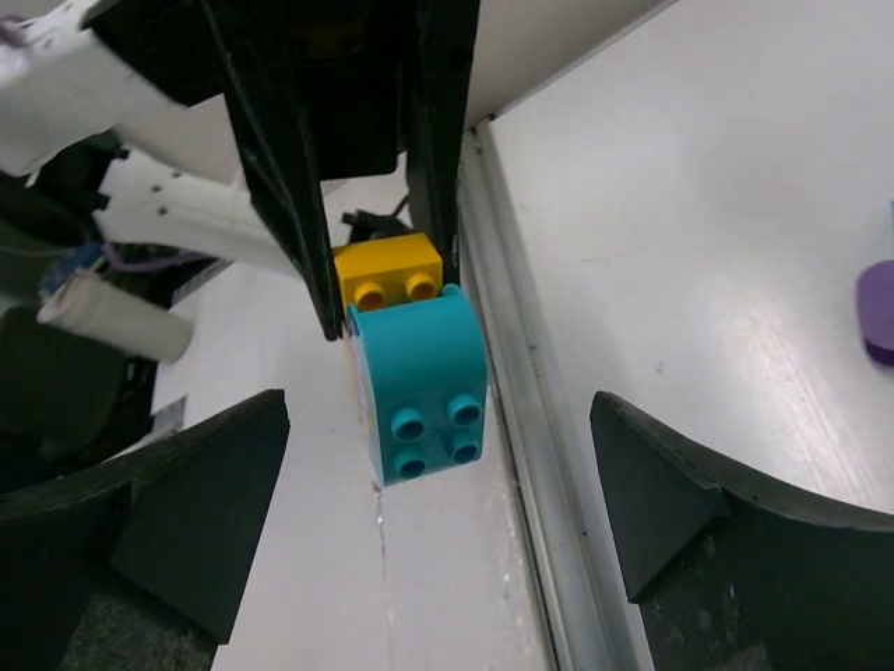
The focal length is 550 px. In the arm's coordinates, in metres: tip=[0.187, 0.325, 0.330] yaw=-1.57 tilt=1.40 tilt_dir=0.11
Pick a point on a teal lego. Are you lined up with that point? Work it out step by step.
Teal lego: at (421, 364)
Going straight down, the gripper lands at: (437, 401)
Error right in the image ≈ 0.002 m
Error up in the image ≈ 0.007 m
Image right, in the arm's axes = (cos(yaw), sin(yaw)) = (cos(-1.57), sin(-1.57)) = (0.001, -1.000)
Image up, in the arm's axes = (-sin(yaw), cos(yaw)) = (1.000, 0.001)
Move = error right · image right + error up · image up = 0.002 · (0.001, -1.000) + 0.007 · (1.000, 0.001) = (0.007, -0.002) m
Goal = tip + move = (0.187, 0.325) + (0.007, -0.002) = (0.194, 0.323) m
Length of the move = √(0.007² + (-0.002)²) = 0.007 m
Lined up (within 0.02 m)? 0.007 < 0.02, so yes
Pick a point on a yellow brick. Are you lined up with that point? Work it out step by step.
Yellow brick: at (393, 271)
Going straight down, the gripper lands at: (437, 401)
Error right in the image ≈ -0.010 m
Error up in the image ≈ 0.040 m
Image right, in the arm's axes = (cos(yaw), sin(yaw)) = (cos(-1.57), sin(-1.57)) = (0.001, -1.000)
Image up, in the arm's axes = (-sin(yaw), cos(yaw)) = (1.000, 0.001)
Move = error right · image right + error up · image up = -0.010 · (0.001, -1.000) + 0.040 · (1.000, 0.001) = (0.040, 0.010) m
Goal = tip + move = (0.187, 0.325) + (0.040, 0.010) = (0.227, 0.335) m
Length of the move = √(0.040² + 0.010²) = 0.041 m
Lined up (within 0.02 m)? 0.041 ≥ 0.02, so no
